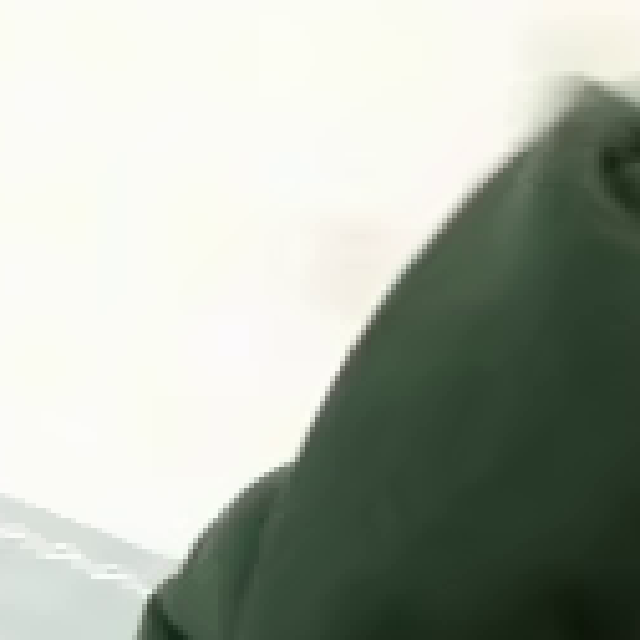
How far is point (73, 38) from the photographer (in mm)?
582

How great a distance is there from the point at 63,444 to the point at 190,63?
7.46 inches

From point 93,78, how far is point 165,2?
0.052m

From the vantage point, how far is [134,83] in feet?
1.831

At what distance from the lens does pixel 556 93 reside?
17.42 inches

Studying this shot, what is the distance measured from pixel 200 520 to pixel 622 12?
266 mm

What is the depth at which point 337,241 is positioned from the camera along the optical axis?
0.488 m

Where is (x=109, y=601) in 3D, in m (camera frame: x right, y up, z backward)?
(-0.100, -0.133, -0.538)

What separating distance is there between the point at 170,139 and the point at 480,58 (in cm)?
15.4

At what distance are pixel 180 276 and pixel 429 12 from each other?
0.513 ft

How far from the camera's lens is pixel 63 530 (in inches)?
22.00

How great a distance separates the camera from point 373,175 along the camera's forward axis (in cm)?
48.2

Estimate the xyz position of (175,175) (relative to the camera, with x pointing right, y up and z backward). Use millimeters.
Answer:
(-66, 65, -539)

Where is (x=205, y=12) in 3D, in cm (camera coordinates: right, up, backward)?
(-5.1, 13.6, -53.8)

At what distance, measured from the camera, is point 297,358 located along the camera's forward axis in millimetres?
495

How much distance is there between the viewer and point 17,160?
1.960ft

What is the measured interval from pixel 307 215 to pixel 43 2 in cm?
19.9

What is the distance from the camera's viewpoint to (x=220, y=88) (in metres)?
0.530
